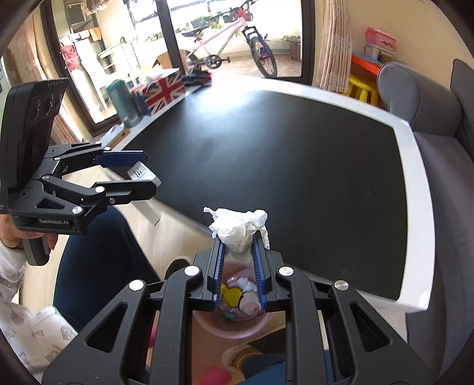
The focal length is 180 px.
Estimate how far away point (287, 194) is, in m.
0.266
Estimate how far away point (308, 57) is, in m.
1.132
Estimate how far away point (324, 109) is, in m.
0.401
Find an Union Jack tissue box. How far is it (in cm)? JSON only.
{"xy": [152, 96], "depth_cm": 45.8}
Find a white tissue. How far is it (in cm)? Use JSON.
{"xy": [234, 227], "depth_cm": 11.6}
